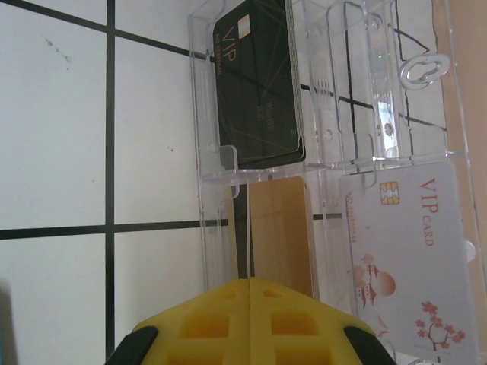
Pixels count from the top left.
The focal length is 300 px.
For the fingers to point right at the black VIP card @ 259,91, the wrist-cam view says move up.
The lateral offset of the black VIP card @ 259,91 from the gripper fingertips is 0.6 cm right.
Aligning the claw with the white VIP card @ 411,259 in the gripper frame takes 7.8 cm right and 2.3 cm down.
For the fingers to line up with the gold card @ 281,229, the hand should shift 1.7 cm right.
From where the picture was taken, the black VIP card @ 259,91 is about 15.6 cm away.
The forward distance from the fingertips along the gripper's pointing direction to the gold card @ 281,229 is 5.4 cm.
